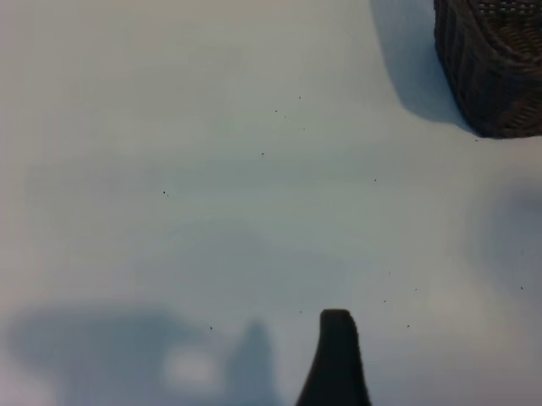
[request] Am I right that pixel [498, 22] is closer to the camera than pixel [392, 201], or not? Reply YES or NO.
[reply] NO.
